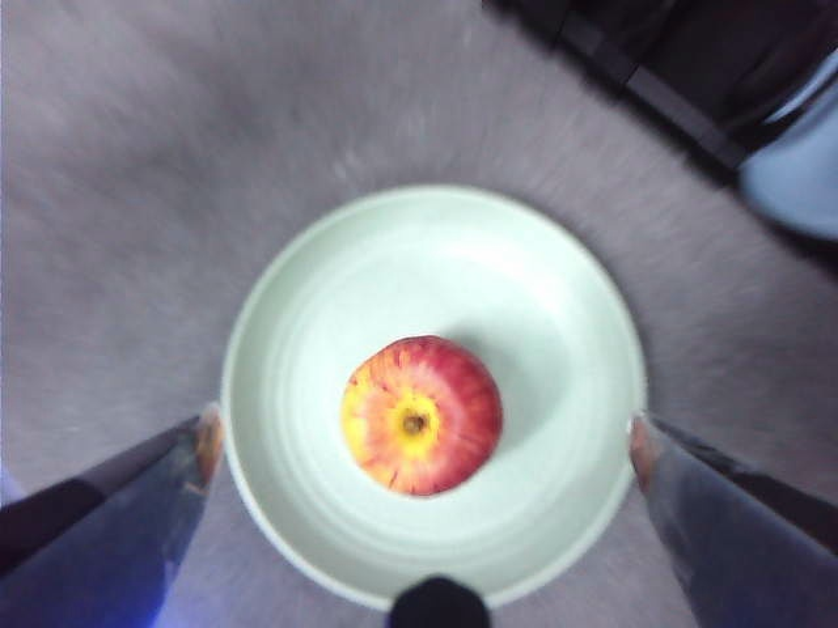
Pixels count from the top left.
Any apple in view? Yes.
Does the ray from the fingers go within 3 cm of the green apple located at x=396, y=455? I can't tell, because I don't see any green apple.
